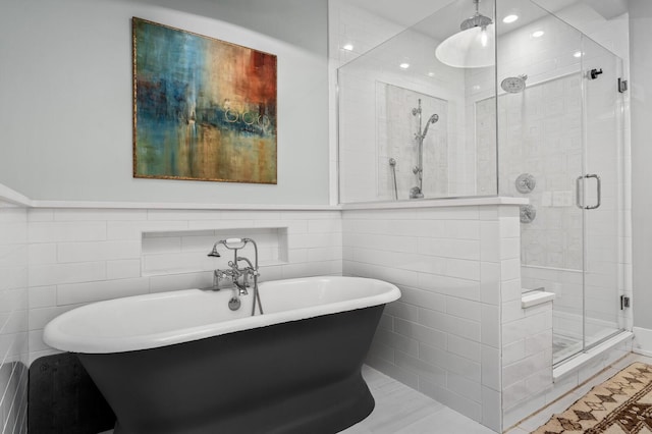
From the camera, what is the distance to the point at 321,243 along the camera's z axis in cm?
275

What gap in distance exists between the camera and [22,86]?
178 centimetres

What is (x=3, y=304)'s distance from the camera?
1.16 metres

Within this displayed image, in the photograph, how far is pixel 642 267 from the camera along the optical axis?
9.24 feet

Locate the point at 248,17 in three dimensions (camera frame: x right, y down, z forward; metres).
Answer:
(-0.53, -1.36, 2.47)

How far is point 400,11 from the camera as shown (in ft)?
10.1

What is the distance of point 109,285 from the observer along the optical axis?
6.40 feet

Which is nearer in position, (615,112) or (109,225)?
(109,225)

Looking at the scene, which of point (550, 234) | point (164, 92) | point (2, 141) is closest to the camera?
point (2, 141)

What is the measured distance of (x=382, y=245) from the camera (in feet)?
8.05

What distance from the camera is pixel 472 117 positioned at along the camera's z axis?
220cm

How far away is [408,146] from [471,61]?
65 cm

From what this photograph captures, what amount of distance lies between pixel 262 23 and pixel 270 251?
1606 mm

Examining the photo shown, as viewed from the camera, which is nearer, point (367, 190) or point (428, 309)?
point (428, 309)

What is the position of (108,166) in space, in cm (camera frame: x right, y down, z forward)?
(-121, -28, 200)

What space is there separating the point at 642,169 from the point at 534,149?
1003mm

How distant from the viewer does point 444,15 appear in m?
2.23

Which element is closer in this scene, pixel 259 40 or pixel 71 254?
pixel 71 254

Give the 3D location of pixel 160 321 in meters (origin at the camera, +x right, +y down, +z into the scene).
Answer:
(-0.87, 0.55, 1.90)

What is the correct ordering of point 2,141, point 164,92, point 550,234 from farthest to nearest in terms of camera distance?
point 550,234
point 164,92
point 2,141

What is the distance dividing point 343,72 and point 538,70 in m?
1.42

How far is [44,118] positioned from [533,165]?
3008mm

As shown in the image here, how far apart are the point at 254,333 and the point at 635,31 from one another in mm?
3659
